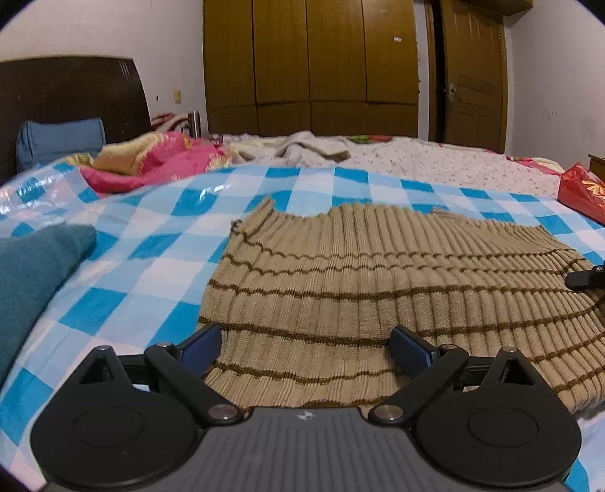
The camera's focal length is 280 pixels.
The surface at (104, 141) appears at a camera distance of 740mm.
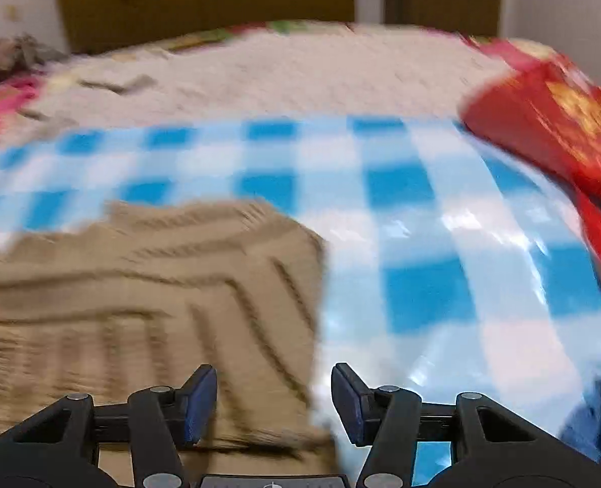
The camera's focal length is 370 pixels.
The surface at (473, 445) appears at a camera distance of 63mm.
